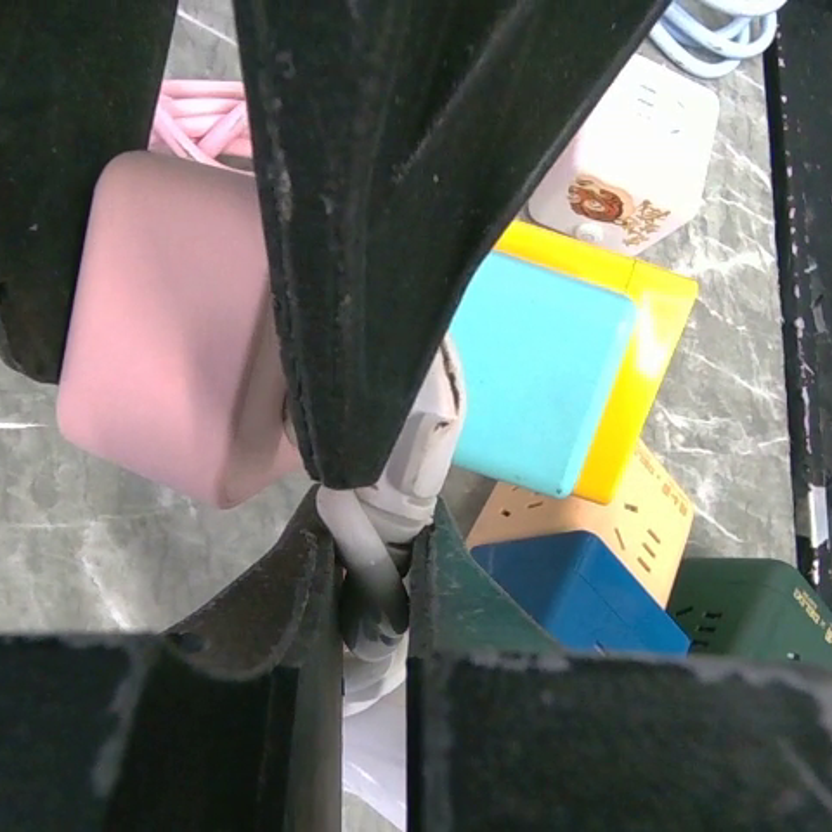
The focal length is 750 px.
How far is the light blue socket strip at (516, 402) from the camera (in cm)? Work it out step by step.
Physical span ≈ 3.8 cm
Opposite edges: (492, 475), (560, 274)
Apparent span = √((560 - 492)² + (475 - 274)²) = 212 px
Distance = focal length · physical span / apparent span = 750 · 3.8 / 212 = 13.4 cm
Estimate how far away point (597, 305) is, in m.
0.133
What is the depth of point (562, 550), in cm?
22.5
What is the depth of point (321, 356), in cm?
7.0
